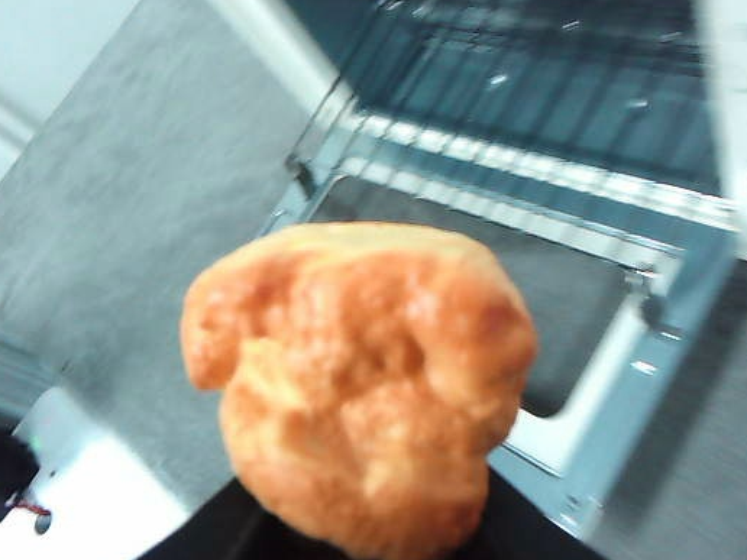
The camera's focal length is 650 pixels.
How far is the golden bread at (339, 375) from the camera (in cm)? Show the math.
Physical size ≈ 4.6 cm
Opposite edges: (181, 328), (510, 427)
Size in the image = √((510 − 181)² + (427 − 328)²) = 344 px
Depth = focal length × physical size ÷ size in the image = 650 × 4.6 ÷ 344 = 8.7 cm
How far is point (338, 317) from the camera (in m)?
0.079
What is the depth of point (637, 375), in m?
0.306
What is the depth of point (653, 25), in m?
0.399
